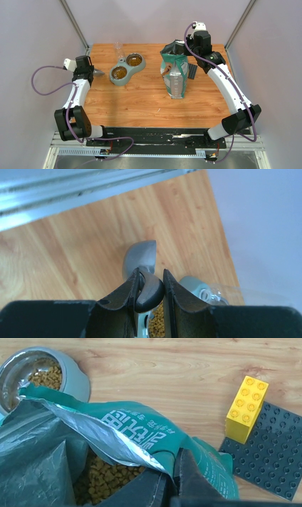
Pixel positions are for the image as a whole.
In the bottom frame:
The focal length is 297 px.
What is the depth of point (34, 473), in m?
0.16
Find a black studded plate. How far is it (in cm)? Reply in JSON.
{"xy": [273, 453], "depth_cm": 45.1}
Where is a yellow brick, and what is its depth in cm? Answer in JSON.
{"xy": [246, 409], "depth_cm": 37.5}
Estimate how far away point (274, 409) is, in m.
0.47
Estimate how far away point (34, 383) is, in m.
0.51
